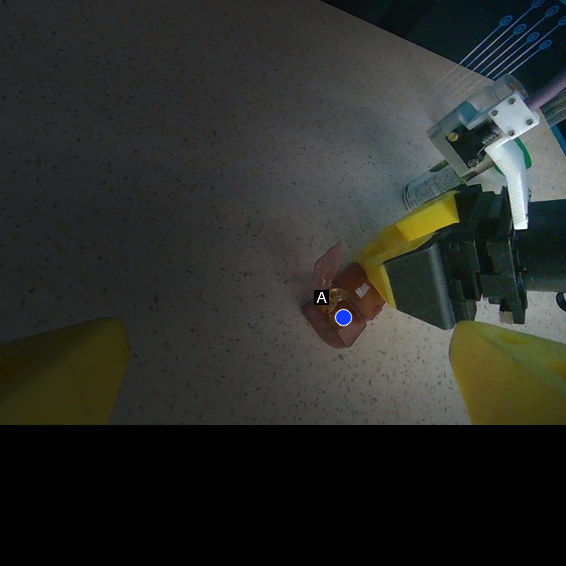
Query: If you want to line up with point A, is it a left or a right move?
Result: right
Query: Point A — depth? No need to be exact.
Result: 24 centimetres
